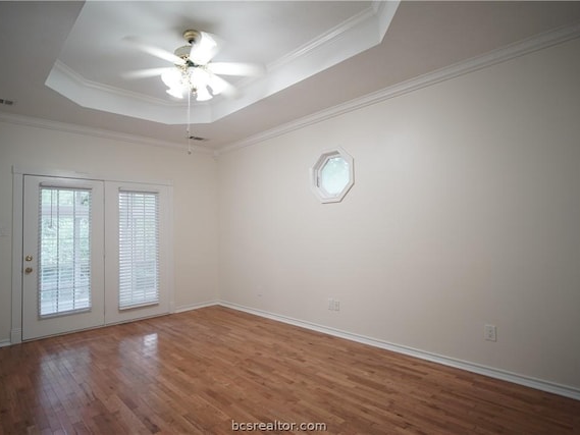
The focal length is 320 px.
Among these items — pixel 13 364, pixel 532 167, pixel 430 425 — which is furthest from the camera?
pixel 13 364

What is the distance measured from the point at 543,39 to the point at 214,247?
505cm

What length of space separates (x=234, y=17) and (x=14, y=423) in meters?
3.47

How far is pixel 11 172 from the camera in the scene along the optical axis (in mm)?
3853

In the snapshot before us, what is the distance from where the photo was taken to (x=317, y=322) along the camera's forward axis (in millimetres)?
4249

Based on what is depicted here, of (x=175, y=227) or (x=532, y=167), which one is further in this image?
(x=175, y=227)

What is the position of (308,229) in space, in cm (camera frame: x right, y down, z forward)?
(24, 16, 437)

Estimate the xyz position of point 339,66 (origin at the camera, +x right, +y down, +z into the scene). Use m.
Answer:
(0.46, -1.41, 3.03)

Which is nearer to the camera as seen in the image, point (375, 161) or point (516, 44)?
point (516, 44)

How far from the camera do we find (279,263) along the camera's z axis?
15.7 ft

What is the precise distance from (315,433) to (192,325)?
287cm

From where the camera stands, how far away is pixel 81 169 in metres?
4.39

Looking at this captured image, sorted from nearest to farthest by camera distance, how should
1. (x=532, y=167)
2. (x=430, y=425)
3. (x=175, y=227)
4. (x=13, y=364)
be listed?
(x=430, y=425)
(x=532, y=167)
(x=13, y=364)
(x=175, y=227)

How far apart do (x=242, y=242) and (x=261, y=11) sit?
354 centimetres

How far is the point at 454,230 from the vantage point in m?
3.10

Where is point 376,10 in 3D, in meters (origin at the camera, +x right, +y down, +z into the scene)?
(0.69, -1.66, 2.62)

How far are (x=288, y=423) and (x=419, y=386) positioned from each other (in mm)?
1173

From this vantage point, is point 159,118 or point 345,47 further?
point 159,118

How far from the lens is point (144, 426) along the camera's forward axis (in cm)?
217

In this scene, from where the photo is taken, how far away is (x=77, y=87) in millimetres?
3619

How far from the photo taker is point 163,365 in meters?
3.17

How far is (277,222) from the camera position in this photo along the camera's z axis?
189 inches

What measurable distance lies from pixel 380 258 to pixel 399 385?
1301 mm
